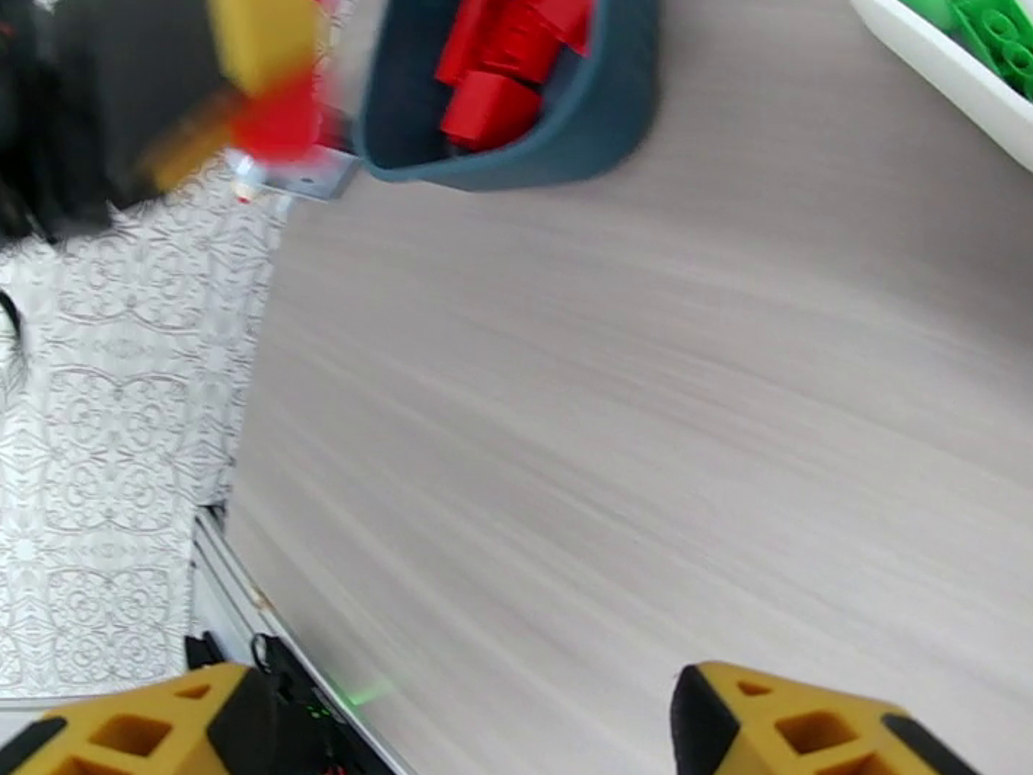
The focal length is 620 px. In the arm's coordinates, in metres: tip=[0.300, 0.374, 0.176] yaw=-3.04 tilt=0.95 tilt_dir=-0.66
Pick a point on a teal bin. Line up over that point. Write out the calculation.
Teal bin: at (598, 95)
Spot straight below the gripper: (798, 561)
Offset right in the picture ≈ -0.040 m
Offset up in the picture ≈ 0.174 m
Picture right, in the arm's axes = (cos(yaw), sin(yaw)) = (cos(-3.04), sin(-3.04)) = (-0.995, -0.101)
Picture up, in the arm's axes = (-sin(yaw), cos(yaw)) = (0.101, -0.995)
Move = offset right × picture right + offset up × picture up = -0.040 × (-0.995, -0.101) + 0.174 × (0.101, -0.995) = (0.057, -0.169) m
Goal = tip + move = (0.300, 0.374) + (0.057, -0.169) = (0.357, 0.205) m
Distance to move = √(0.057² + (-0.169)²) = 0.178 m
Lined up before moving (within 0.02 m)? 0.178 ≥ 0.02, so no
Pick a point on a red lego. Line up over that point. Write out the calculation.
Red lego: at (480, 9)
Spot straight below the gripper: (798, 561)
Offset right in the picture ≈ -0.121 m
Offset up in the picture ≈ 0.287 m
Picture right, in the arm's axes = (cos(yaw), sin(yaw)) = (cos(-3.04), sin(-3.04)) = (-0.995, -0.101)
Picture up, in the arm's axes = (-sin(yaw), cos(yaw)) = (0.101, -0.995)
Move = offset right × picture right + offset up × picture up = -0.121 × (-0.995, -0.101) + 0.287 × (0.101, -0.995) = (0.149, -0.273) m
Goal = tip + move = (0.300, 0.374) + (0.149, -0.273) = (0.449, 0.101) m
Distance to move = √(0.149² + (-0.273)²) = 0.311 m
Lined up before moving (within 0.02 m)? 0.311 ≥ 0.02, so no
